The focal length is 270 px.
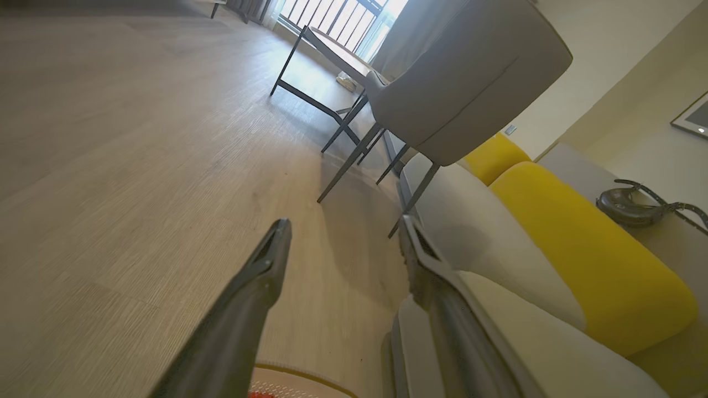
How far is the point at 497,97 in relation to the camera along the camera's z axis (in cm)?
88.5

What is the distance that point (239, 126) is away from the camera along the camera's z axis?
1.24 m

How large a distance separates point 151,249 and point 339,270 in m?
0.54

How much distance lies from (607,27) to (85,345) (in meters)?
3.66

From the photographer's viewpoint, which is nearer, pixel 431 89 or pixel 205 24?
pixel 431 89

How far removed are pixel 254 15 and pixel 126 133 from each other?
2.77m

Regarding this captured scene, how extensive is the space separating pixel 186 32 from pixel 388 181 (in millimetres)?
1635

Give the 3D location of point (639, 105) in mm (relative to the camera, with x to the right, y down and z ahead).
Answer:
(2292, -666, 2029)

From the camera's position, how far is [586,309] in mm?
1184

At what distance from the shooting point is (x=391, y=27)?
321.6 centimetres

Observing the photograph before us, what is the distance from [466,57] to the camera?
0.82 meters

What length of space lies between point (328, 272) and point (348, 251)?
0.523 ft

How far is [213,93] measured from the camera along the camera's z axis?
4.386ft

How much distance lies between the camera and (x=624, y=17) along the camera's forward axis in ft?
6.99

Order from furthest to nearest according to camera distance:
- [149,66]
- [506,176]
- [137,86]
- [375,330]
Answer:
[506,176]
[149,66]
[137,86]
[375,330]

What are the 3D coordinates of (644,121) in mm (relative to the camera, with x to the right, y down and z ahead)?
(2257, -521, 1962)

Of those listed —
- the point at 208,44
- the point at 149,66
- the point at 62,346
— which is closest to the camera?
the point at 62,346

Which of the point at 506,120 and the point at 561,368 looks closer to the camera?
the point at 561,368

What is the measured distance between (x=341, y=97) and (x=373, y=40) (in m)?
1.42

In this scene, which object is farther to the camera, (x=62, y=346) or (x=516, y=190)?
(x=516, y=190)

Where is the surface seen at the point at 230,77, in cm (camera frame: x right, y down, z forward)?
(-72.1, -66.7, 159.6)

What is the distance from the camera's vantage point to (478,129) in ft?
3.20

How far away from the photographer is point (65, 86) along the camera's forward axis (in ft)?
2.67
